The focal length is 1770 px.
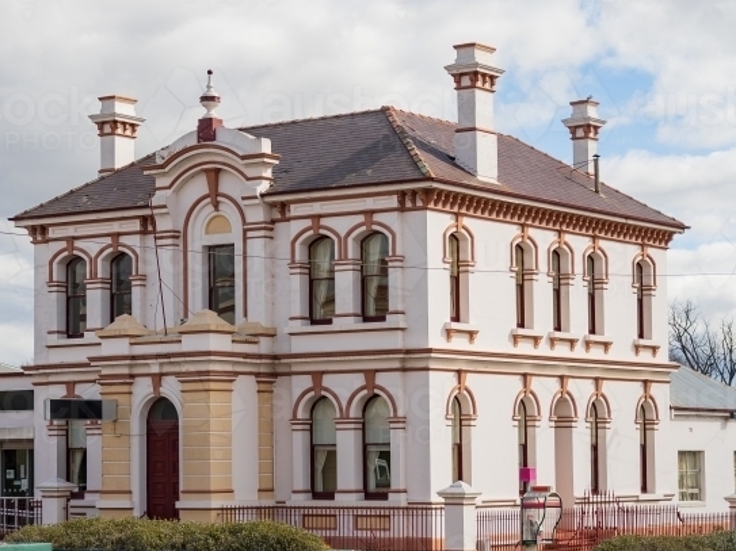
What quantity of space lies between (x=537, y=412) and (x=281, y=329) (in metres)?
6.42

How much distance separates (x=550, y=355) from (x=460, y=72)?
7.08 metres

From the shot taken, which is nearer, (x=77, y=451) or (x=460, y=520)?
(x=460, y=520)

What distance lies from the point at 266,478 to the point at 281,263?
4.87 metres

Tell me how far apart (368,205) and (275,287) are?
3053 mm

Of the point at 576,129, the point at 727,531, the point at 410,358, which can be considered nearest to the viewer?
the point at 727,531

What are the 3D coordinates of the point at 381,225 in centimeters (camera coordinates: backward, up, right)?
(-3875, 109, 29)

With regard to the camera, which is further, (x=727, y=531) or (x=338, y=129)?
(x=338, y=129)

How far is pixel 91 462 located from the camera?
41.5 m

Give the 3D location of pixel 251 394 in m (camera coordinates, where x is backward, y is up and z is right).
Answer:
(-39.40, -2.66, -2.59)

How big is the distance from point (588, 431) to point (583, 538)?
11.3ft

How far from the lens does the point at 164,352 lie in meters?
39.0

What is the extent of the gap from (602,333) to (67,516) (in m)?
13.8

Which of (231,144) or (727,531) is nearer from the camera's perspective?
(727,531)

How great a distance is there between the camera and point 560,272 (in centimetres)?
4283

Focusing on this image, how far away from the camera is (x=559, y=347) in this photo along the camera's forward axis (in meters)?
42.5

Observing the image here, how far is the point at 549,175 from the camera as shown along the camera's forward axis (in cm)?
4452

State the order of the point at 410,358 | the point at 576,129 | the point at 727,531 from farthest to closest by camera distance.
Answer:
the point at 576,129, the point at 410,358, the point at 727,531

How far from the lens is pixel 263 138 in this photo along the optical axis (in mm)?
40820

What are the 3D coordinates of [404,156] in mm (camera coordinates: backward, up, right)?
(-39133, 2617, 800)

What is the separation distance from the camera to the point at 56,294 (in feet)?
145

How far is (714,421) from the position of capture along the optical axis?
5149cm

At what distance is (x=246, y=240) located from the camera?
40.3 metres
